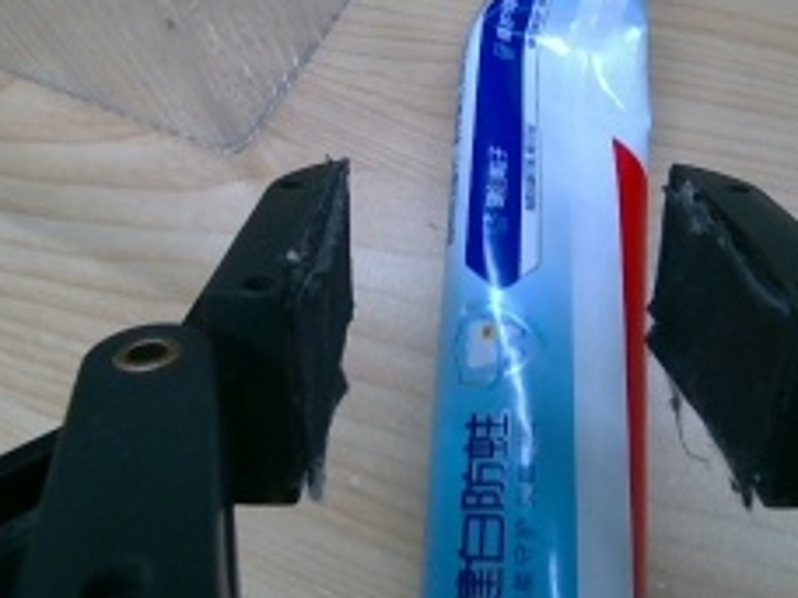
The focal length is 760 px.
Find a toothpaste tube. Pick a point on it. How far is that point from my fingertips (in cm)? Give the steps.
Where the fingertips would meet: at (502, 257), depth ≈ 11.2 cm
Toothpaste tube: at (533, 550), depth ≈ 11.8 cm
Ahead = object depth - fingertip depth = 11.8 - 11.2 = 0.6 cm
Right of the fingertips ≈ 0.5 cm
Down from the fingertips ≈ 4.6 cm
Straight-line distance = √(ahead² + right² + down²) = √(0.6² + 0.5² + 4.6²) = 4.7 cm
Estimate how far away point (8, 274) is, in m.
0.19
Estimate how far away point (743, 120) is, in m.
0.20
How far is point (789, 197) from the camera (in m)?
0.19
